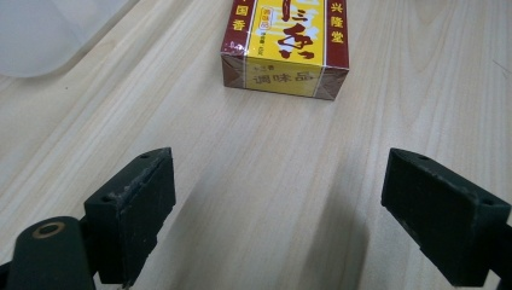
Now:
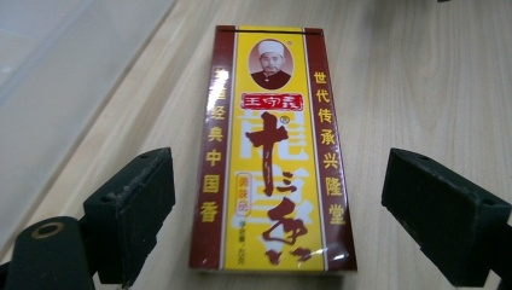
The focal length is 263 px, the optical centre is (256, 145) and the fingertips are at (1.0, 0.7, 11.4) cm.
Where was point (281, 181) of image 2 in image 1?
[296, 14]
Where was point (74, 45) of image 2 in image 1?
out of view
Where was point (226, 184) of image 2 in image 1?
[253, 11]
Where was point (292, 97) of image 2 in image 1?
out of view
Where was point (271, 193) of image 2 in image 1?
[287, 19]
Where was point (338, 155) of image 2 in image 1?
[343, 5]
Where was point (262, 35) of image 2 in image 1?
out of view
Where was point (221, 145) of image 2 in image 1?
out of view
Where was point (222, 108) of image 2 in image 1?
out of view
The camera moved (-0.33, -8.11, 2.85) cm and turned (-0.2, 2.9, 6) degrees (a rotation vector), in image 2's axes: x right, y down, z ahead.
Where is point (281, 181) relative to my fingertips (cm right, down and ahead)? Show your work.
In image 1: (296, 14)
Lens distortion: small
Corrected for the turn = (296, 14) rotated by (0.2, -2.9, -6) degrees = (269, 11)
Parallax in y = 11 - 181 = -170 px
Pixels from centre = 11 - 145 = -134 px
Depth = (focal length * move down - pixels from centre * move ahead) / parallax = (263 * (-8.11) - (-134) * 2.85) / (-170) = (-2132.93 - (-381.9)) / (-170) = -1751.03 / (-170) = 10.3 cm
Right of the camera = (x - centre x) * depth / focal length = (281 - 256) * 10.3 / 263 = 1.0 cm
Down from the camera = (y - centre y) * depth / focal length = (181 - 145) * 10.3 / 263 = 1.4 cm
From the fingertips = (right, down, depth) - fingertips = (1.0, 1.4, 10.3) - (1.0, 0.7, 11.4) = (0.0, 0.7, -1.1) cm
Between the fingers? yes
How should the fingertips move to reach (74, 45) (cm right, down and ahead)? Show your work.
In image 1: out of view, so can't triangulate
Depth by eye ≈ 10.9 cm
Right of the camera = (x - centre x) * depth / focal length = (74 - 256) * 10.9 / 263 = -7.5 cm
Down from the camera = (y - centre y) * depth / focal length = (45 - 145) * 10.9 / 263 = -4.1 cm
From the fingertips = (right, down, depth) - fingertips = (-7.5, -4.1, 10.9) - (1.0, 0.7, 11.4) = (-8.5, -4.8, -0.5) cm
Between the fingers? no
